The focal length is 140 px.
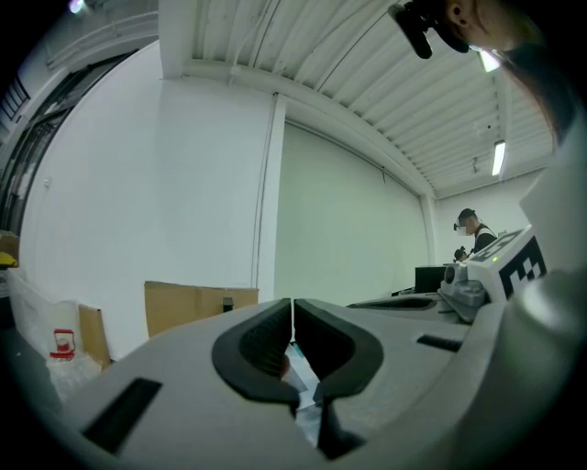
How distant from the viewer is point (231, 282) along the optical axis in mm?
686

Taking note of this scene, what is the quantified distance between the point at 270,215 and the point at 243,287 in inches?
17.47

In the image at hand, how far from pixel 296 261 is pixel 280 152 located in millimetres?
824

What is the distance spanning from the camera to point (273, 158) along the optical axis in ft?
2.921

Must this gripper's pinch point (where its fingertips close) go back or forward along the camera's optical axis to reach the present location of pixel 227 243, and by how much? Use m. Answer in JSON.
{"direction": "forward", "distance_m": 0.603}

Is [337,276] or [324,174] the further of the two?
[324,174]

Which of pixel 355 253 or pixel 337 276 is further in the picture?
pixel 355 253

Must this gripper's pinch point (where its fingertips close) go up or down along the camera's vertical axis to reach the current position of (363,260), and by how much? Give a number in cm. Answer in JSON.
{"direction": "down", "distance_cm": 25.9}

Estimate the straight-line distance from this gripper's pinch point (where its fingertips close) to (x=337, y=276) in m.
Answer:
1.236

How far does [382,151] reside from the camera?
1.707 meters

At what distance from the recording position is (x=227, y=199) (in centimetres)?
75.0

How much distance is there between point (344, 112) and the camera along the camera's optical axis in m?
1.330

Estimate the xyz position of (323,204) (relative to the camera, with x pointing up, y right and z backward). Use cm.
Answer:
(26.3, 28.7, -127.3)

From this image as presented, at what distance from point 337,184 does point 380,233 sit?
2.872ft

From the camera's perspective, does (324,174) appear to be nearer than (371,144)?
Yes

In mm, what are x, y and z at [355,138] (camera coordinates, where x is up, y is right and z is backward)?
(1227, 816, -1510)

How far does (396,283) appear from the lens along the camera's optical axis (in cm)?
169.3

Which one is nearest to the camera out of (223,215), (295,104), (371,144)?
(223,215)

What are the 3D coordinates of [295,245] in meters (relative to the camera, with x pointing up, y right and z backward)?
(-0.107, 0.023, -1.076)

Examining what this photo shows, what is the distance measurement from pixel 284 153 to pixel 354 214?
96.4 centimetres

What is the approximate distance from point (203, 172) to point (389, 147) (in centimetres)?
256.1

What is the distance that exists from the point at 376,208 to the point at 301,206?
46.69 inches

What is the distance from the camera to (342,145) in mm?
1582

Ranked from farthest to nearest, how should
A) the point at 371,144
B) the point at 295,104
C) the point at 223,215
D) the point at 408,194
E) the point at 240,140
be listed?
the point at 408,194 > the point at 371,144 > the point at 295,104 > the point at 240,140 > the point at 223,215

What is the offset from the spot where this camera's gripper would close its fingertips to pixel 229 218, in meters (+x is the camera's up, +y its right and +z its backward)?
(0.133, -0.366, -0.630)

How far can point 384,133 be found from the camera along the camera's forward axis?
163.7 cm

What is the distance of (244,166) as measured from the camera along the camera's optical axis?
825 mm
